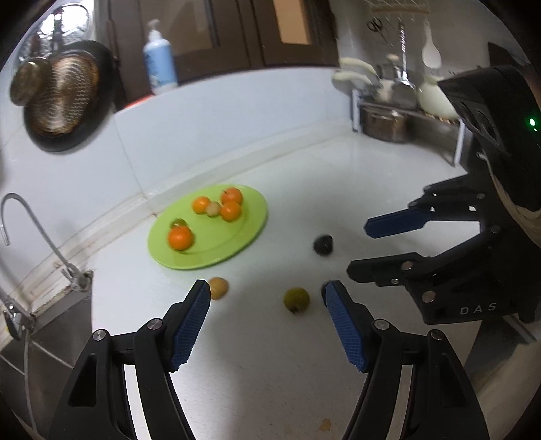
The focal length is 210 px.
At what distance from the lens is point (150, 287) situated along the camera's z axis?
0.268 meters

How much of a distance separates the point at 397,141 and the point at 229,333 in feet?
2.350

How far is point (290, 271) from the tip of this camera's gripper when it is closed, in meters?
0.132

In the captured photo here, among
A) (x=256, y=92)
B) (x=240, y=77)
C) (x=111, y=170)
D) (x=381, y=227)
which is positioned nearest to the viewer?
(x=381, y=227)

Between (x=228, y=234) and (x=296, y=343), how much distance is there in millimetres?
197

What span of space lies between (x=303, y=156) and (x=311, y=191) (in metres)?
0.193

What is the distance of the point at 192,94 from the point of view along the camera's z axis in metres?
0.352

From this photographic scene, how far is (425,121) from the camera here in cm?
54.8

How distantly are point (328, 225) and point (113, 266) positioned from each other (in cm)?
40.0

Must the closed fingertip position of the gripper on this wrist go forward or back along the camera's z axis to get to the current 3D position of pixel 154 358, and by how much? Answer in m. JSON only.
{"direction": "back", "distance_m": 0.077}

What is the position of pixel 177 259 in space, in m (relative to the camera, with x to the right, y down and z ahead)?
(-0.134, 0.043, 0.284)

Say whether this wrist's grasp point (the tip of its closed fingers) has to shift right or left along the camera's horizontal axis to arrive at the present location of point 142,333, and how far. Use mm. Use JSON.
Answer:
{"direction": "left", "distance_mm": 50}

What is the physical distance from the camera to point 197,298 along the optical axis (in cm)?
9.6

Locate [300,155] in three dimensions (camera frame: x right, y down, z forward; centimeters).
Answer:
(8.8, -20.7, 54.4)

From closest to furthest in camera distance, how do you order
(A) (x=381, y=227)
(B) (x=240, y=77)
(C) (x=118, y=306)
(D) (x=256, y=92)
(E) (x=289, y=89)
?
(A) (x=381, y=227)
(C) (x=118, y=306)
(B) (x=240, y=77)
(D) (x=256, y=92)
(E) (x=289, y=89)

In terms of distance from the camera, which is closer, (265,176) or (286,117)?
(265,176)

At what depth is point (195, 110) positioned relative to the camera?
14.82 inches

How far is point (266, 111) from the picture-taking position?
0.472m

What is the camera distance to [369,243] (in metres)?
0.269

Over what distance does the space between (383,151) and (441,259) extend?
0.562m

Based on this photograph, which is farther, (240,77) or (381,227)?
(240,77)

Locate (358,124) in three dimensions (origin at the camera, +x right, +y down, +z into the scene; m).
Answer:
(0.328, -0.383, 0.636)

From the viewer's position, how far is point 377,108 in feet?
1.711

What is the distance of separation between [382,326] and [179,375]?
20.9 centimetres

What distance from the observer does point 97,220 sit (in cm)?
35.2

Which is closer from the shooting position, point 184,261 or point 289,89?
point 184,261

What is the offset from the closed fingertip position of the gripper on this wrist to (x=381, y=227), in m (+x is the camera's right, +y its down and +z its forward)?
(0.094, -0.037, 0.024)
